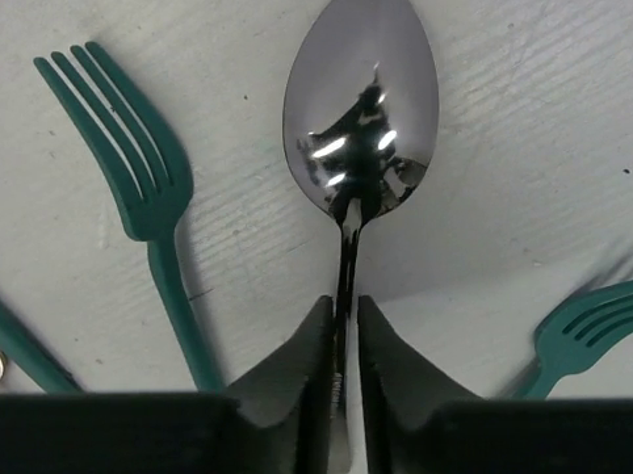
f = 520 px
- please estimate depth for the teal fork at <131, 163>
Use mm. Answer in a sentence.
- The teal fork at <131, 163> sits 128 millimetres from the camera.
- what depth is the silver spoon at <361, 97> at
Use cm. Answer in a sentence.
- The z-distance from the camera to the silver spoon at <361, 97> is 11.3 centimetres.
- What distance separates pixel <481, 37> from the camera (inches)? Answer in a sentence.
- Measured from the camera, pixel <481, 37> is 4.5 inches away.
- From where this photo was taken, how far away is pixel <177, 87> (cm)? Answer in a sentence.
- Pixel <177, 87> appears at a camera distance of 12.7 centimetres.
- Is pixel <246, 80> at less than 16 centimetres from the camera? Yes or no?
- yes
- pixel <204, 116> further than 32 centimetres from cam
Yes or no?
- no
